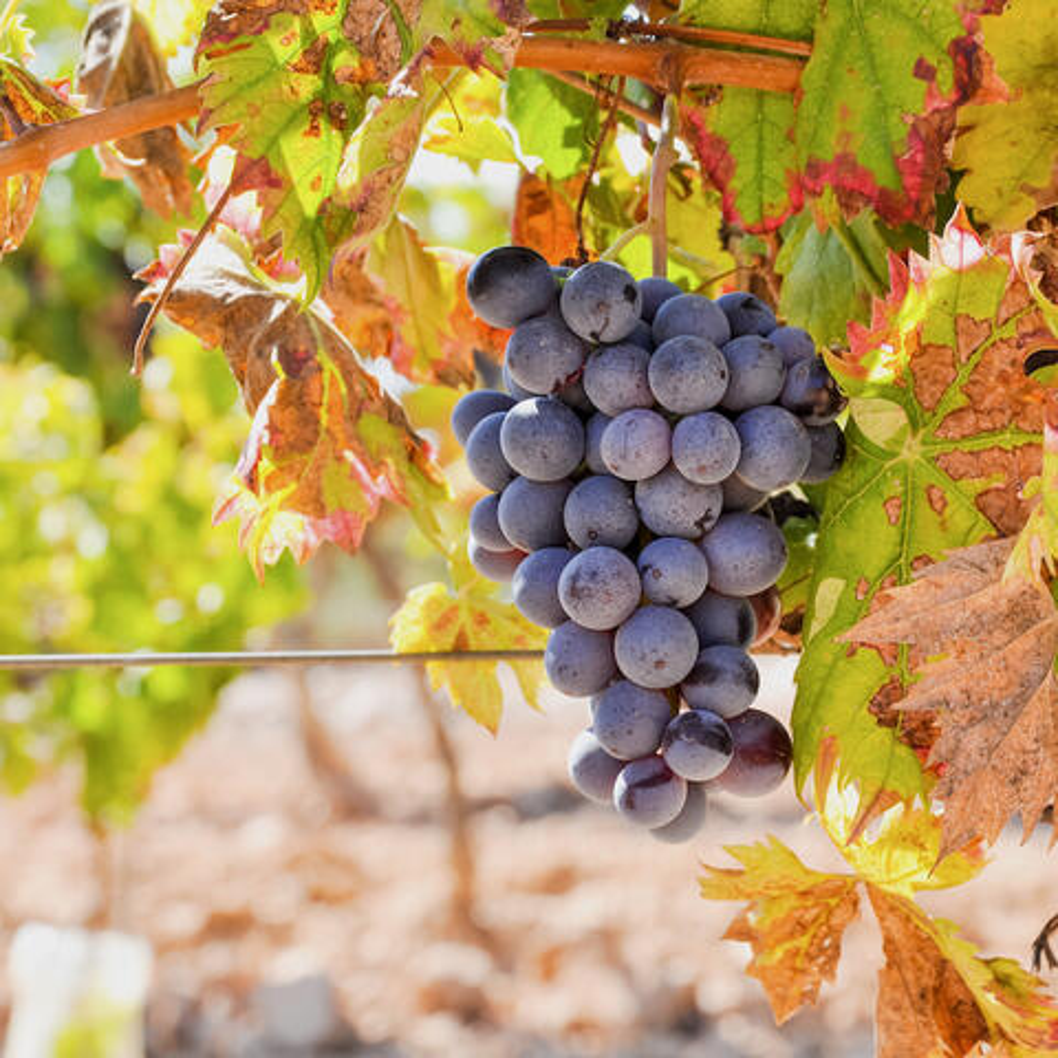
object width the grape bunch (m): 0.071
est. distance the yellow leaf at pixel (785, 920) to the single grape at pixel (677, 505) (m): 0.102
the single grape at pixel (677, 505) actual length (m): 0.016
the dark purple grape at pixel (757, 754) maximum length (m): 0.016
